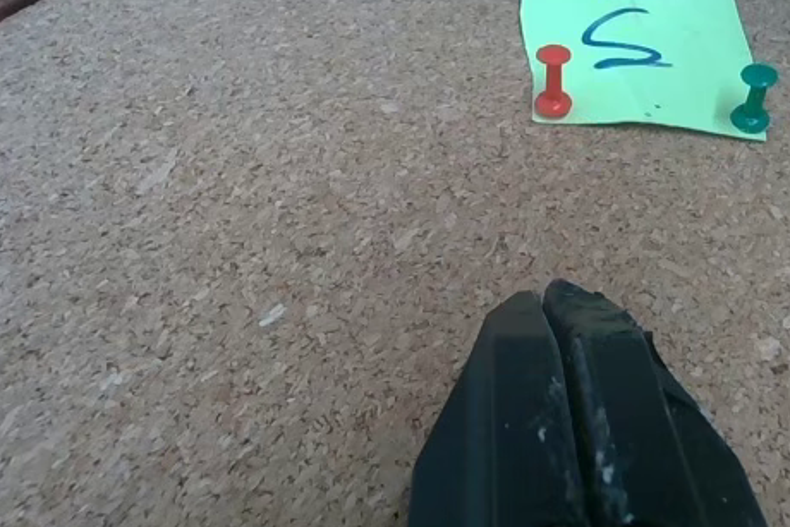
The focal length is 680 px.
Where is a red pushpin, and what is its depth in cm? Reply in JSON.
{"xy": [555, 81], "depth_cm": 13.4}
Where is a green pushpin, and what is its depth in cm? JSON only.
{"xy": [753, 100], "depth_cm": 13.3}
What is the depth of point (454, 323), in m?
0.106
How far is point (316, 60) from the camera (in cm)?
14.9
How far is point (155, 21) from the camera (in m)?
0.157
